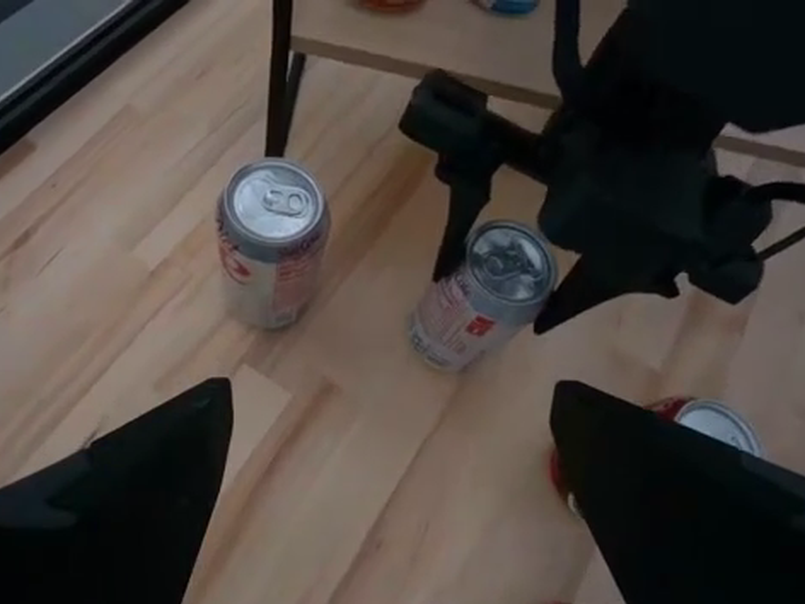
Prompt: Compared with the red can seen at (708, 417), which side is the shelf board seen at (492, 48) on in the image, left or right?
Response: Left

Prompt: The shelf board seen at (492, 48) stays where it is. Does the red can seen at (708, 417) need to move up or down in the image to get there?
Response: Up

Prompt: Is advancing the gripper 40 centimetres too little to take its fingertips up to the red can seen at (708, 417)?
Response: Nope

